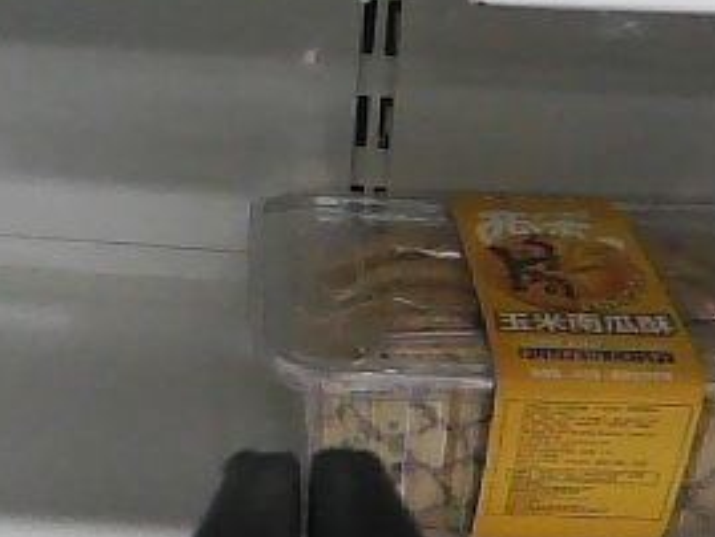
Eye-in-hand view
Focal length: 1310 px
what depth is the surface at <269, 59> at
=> roughly 63.9 cm
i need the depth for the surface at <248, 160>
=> roughly 66.5 cm
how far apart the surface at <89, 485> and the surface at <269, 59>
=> roughly 22.7 cm
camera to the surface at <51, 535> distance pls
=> roughly 50.7 cm
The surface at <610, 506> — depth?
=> roughly 49.3 cm
